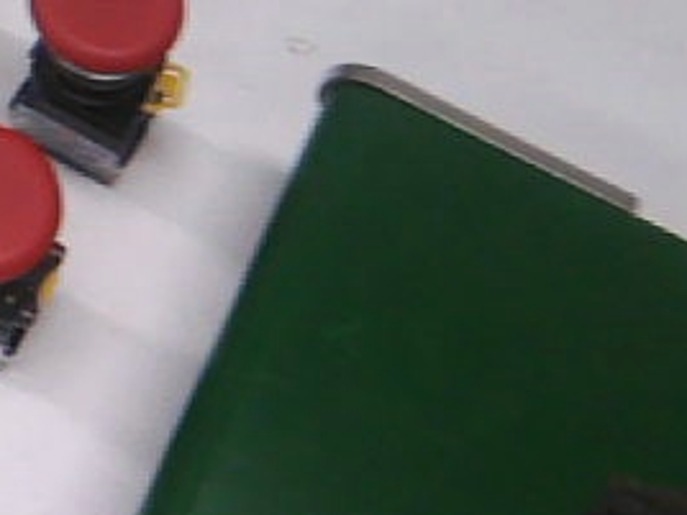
How far away from the viewer does the spot at pixel (96, 49) sit? Close to 291 mm.
What's the z-distance of the spot at pixel (554, 372) from the camera? Maybe 302 mm.
How much farther from the camera is the spot at pixel (234, 254) than the spot at pixel (375, 321)? That's about 70 mm.
Estimate how far from the lens the spot at pixel (265, 439) is. 274 mm or so.
Looking at this photo, what's the depth of the spot at pixel (455, 275)? Its depth is about 303 mm.
need distance the spot at pixel (234, 254) to the spot at pixel (375, 321) Around 81 mm, point to point.
